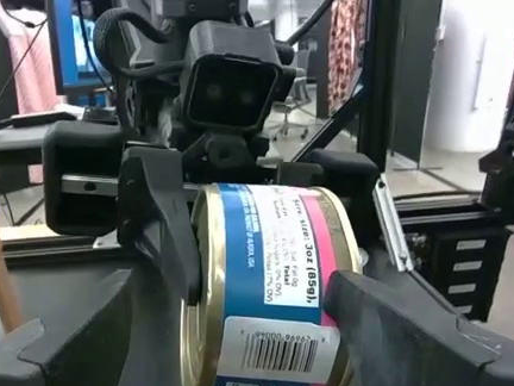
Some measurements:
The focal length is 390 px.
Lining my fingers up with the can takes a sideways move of 7 millimeters right.
